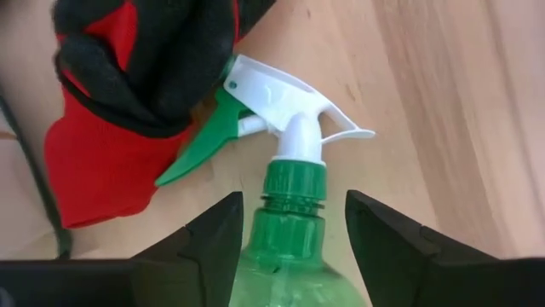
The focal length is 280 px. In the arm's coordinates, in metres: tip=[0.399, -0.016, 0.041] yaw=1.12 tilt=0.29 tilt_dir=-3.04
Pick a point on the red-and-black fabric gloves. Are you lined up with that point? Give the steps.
Red-and-black fabric gloves: at (128, 94)
Spot straight below the gripper: (298, 194)
Offset right in the picture: about -0.061 m
Offset up in the picture: about 0.041 m
Picture right, in the arm's axes = (cos(yaw), sin(yaw)) = (cos(1.12), sin(1.12)) = (0.436, 0.900)
Picture up, in the arm's axes = (-sin(yaw), cos(yaw)) = (-0.900, 0.436)
Move = offset right * picture right + offset up * picture up = -0.061 * (0.436, 0.900) + 0.041 * (-0.900, 0.436) = (-0.063, -0.037) m
New position = tip + move = (0.399, -0.016) + (-0.063, -0.037) = (0.336, -0.053) m
Distance to move = sqrt((-0.063)^2 + (-0.037)^2) = 0.073 m
Lined up (within 0.02 m)? 0.073 >= 0.02, so no
